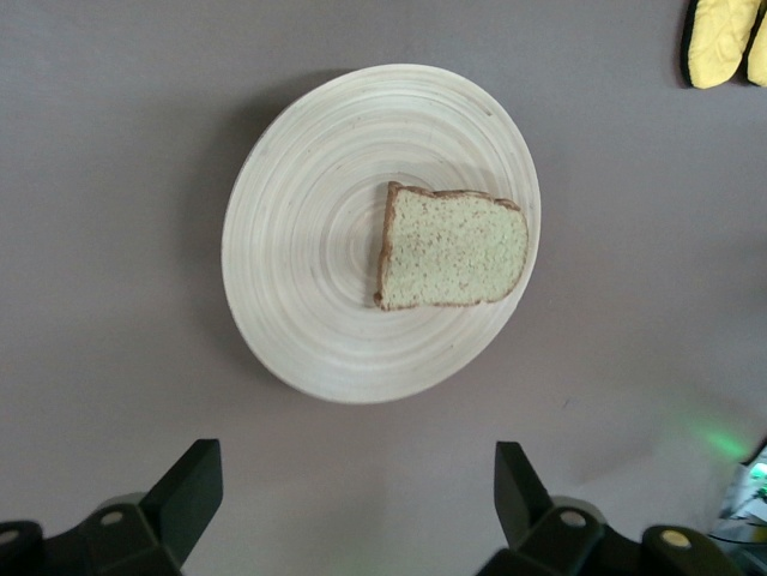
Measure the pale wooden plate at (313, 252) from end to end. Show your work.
Actual size ≈ 30.2 cm
Edges: (380, 66), (380, 402)
Apparent size = 402 - 66 = 336 px
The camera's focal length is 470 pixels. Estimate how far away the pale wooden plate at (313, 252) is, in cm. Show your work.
Distance from the camera = focal length * actual size / apparent size = 470 * 30.2 / 336 = 42.2 cm
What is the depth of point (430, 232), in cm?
42.6
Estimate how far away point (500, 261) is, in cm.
45.2
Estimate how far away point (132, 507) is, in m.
0.112
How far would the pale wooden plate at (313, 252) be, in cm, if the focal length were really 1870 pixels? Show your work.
Distance from the camera = focal length * actual size / apparent size = 1870 * 30.2 / 336 = 168.1 cm
